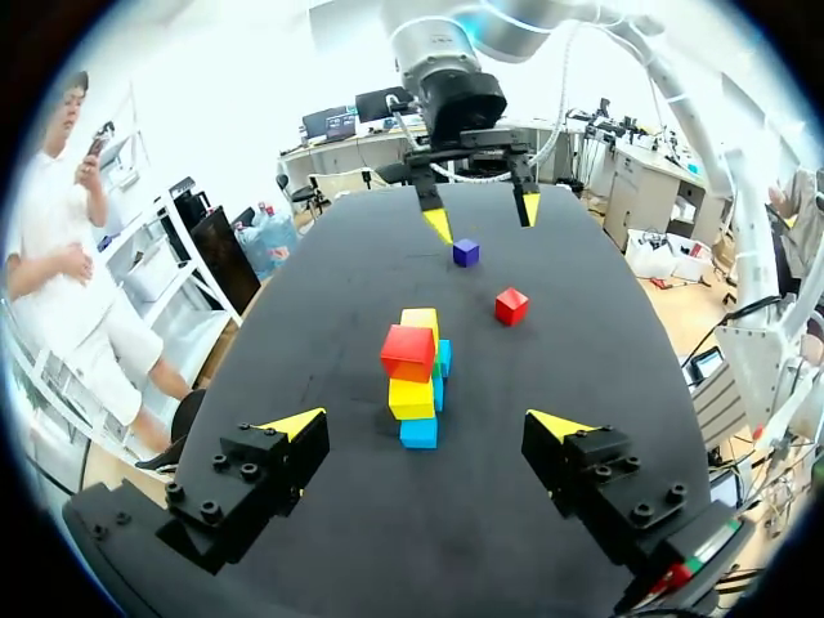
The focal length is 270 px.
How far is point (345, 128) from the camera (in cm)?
216.4
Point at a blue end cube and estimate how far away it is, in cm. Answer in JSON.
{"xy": [419, 434], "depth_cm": 22.4}
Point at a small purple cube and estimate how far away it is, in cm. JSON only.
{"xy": [465, 250], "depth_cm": 40.7}
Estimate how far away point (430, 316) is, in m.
0.24
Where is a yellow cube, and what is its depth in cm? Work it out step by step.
Position in the image: (410, 398)
Opposite edges: (389, 399), (433, 399)
Size in pixels = 433 − 389 = 44 px
Real size ≈ 3.1 cm
Depth = focal length × real size ÷ size in pixels = 270 × 3.1 ÷ 44 = 19.0 cm
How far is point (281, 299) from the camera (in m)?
0.43
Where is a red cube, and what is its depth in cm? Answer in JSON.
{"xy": [510, 303], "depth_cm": 32.1}
